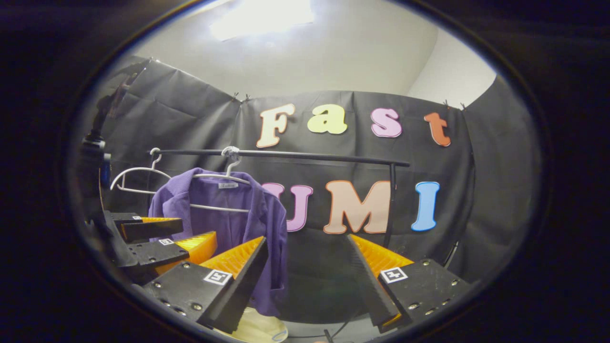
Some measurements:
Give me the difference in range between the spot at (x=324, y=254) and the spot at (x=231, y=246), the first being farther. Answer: Approx. 327 millimeters.
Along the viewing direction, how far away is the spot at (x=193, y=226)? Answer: Approx. 291 millimeters.
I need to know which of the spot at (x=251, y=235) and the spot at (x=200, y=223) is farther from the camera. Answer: The spot at (x=251, y=235).
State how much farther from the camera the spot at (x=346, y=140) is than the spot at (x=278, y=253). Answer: Approx. 371 millimeters.
